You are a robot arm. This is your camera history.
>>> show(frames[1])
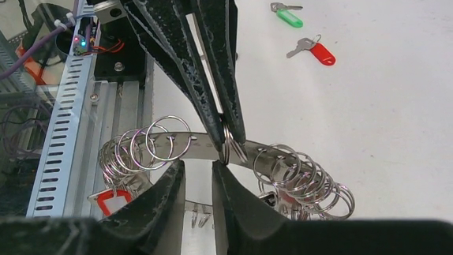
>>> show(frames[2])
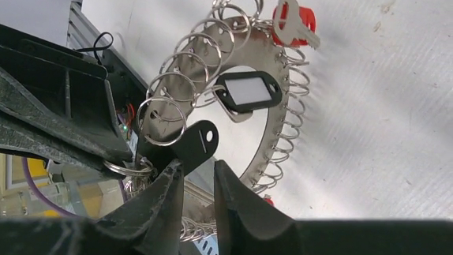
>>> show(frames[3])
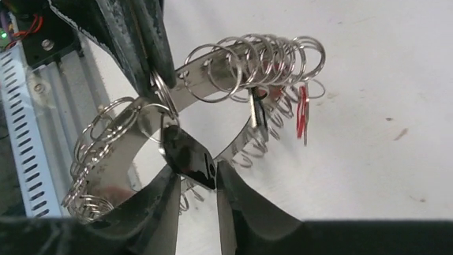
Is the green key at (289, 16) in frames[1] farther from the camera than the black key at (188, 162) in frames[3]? yes
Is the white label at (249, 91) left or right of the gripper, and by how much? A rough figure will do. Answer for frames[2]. right 30 mm
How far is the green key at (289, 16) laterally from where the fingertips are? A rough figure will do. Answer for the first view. right 140 mm
